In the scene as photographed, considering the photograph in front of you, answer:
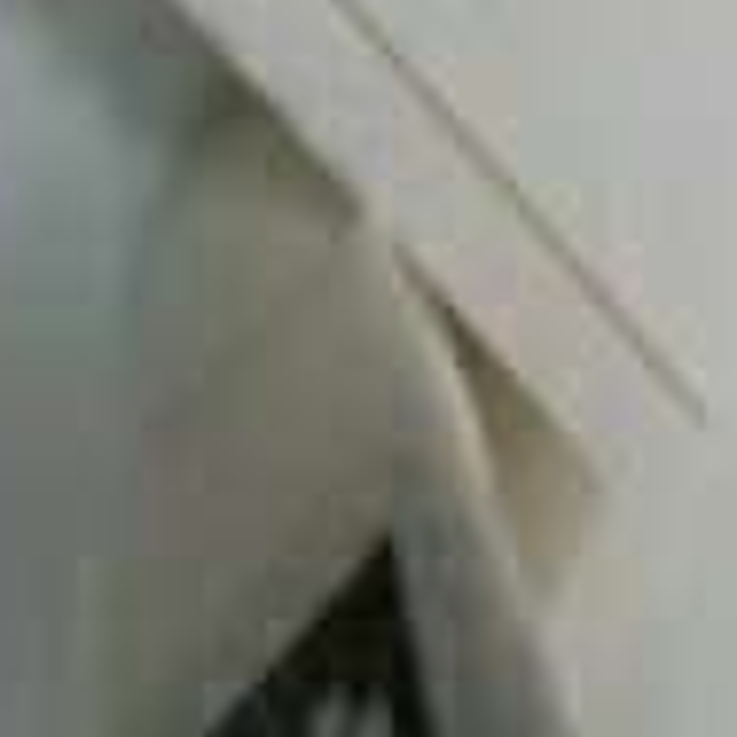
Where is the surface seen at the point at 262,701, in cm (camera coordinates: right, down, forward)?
(-0.7, 1.3, 8.4)

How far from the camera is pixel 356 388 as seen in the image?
0.314 feet

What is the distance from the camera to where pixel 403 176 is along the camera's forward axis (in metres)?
0.103

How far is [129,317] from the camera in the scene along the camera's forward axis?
0.414ft

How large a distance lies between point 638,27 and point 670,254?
13 mm

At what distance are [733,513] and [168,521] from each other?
54mm

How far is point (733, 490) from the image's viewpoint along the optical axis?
4.69 inches

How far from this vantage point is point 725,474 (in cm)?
11.8

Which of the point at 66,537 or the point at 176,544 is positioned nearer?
the point at 176,544

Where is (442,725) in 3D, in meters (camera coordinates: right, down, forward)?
(0.004, 0.012, 0.075)

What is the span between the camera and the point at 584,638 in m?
0.120

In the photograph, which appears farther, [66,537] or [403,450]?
[66,537]

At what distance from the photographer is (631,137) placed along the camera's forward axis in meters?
0.107

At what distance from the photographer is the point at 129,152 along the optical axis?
0.124 metres

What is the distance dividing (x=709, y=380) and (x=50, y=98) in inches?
2.54

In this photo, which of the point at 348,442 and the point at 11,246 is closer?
the point at 348,442

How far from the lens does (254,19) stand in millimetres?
97

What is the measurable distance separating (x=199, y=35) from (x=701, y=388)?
5.1 cm

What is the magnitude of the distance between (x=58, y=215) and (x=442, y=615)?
60 mm

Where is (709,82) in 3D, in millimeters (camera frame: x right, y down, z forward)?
(29, -14, 108)
